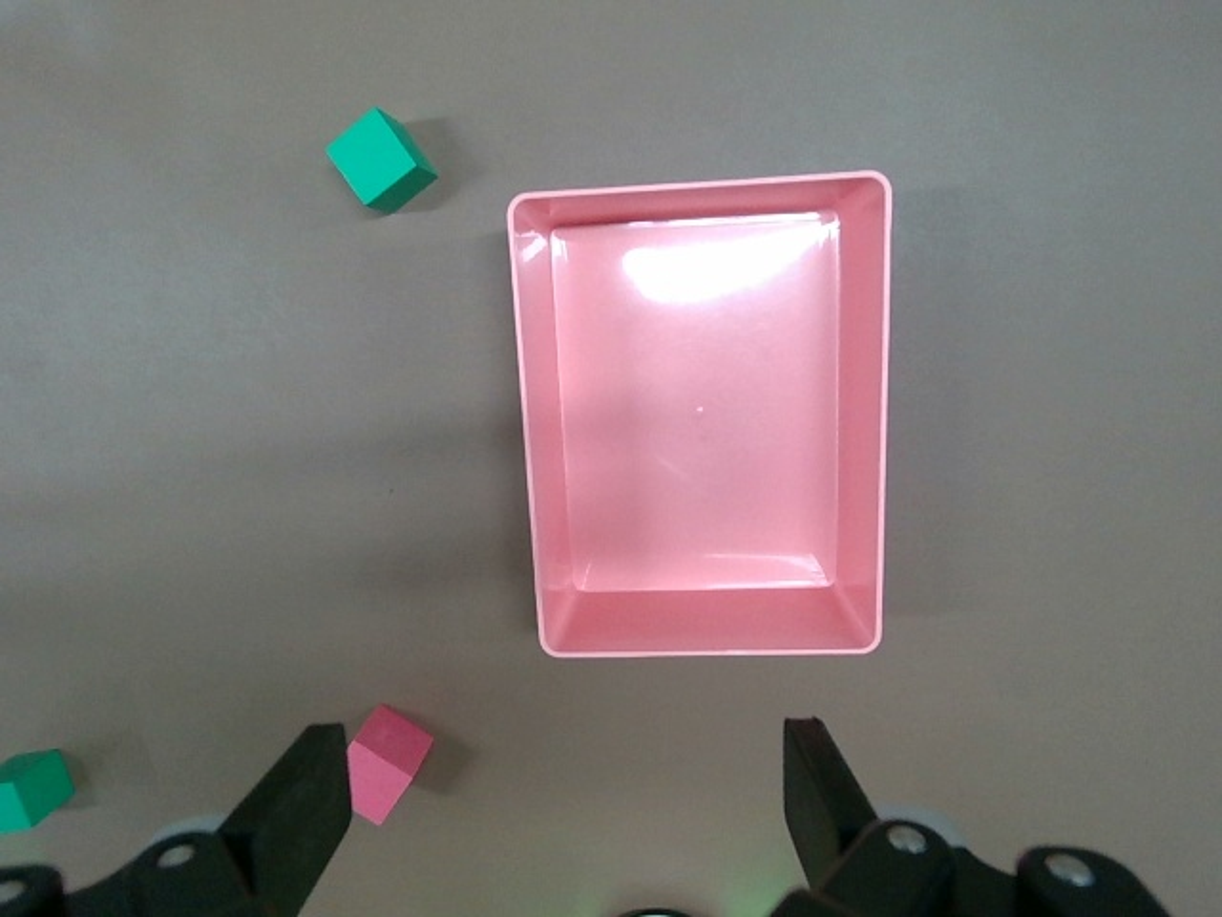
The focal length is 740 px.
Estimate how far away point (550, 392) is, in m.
0.570
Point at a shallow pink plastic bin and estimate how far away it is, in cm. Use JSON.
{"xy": [701, 323], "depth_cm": 57.4}
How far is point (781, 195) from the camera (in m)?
0.498
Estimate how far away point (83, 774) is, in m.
0.718
